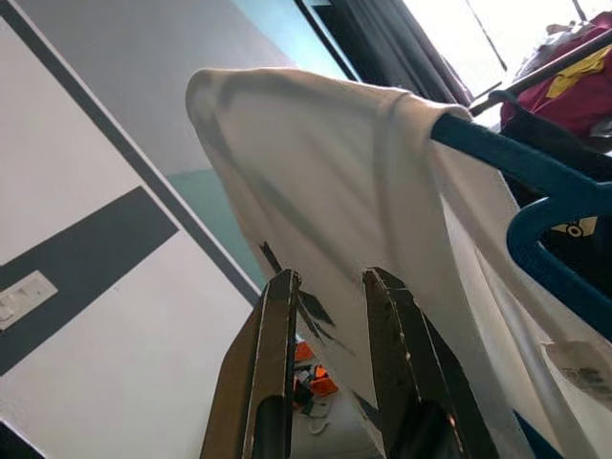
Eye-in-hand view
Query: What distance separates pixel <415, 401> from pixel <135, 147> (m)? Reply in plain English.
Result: Best guess: 1.462m.
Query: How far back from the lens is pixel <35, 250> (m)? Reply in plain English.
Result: About 1.009m from the camera.
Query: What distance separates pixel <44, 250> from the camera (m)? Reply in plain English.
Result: About 1.024m.
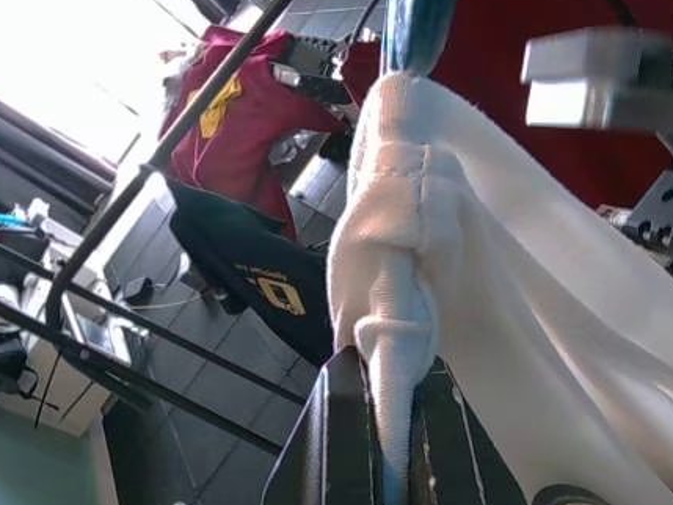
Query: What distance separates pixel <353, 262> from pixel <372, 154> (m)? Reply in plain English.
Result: Best guess: 0.018m.
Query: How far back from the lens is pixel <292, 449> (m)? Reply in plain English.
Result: About 0.076m from the camera.
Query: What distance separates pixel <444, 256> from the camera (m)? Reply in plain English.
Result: About 0.092m.
